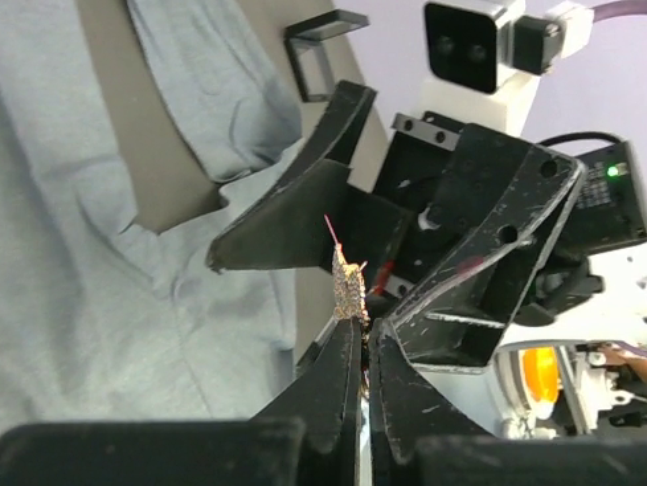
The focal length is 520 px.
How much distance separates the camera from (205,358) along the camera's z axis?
39.2cm

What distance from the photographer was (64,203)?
314 millimetres

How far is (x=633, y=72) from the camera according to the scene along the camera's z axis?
1.944 ft

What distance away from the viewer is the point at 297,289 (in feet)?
1.65

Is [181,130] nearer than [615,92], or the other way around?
[181,130]

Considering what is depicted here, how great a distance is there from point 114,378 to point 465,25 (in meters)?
0.28

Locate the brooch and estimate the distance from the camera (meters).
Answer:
(349, 285), 0.143 meters

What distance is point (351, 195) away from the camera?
28.1cm

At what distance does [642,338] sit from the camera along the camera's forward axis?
450mm

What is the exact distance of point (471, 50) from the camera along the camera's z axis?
0.791 feet

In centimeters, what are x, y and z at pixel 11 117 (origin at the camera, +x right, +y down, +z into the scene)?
(-17.9, -7.2, 31.3)

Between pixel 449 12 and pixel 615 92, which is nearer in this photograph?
pixel 449 12

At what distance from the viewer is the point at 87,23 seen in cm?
37.6

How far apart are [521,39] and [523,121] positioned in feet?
0.16

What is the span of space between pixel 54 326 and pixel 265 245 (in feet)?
0.48

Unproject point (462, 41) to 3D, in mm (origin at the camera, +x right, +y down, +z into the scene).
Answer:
(65, -94, 241)

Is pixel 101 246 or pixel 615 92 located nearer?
pixel 101 246

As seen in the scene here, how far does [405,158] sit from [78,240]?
0.653 feet
